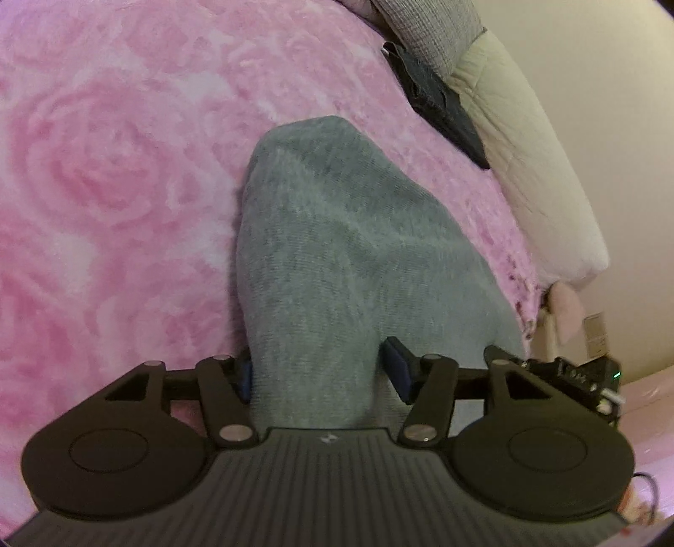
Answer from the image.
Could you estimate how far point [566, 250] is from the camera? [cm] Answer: 70.8 cm.
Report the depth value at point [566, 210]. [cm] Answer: 69.5 cm.
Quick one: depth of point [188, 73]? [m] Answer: 0.187 m.
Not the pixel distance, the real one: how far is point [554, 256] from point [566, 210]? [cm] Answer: 13.9 cm.
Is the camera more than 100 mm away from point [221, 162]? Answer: Yes.
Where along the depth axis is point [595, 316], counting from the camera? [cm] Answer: 80.3 cm.
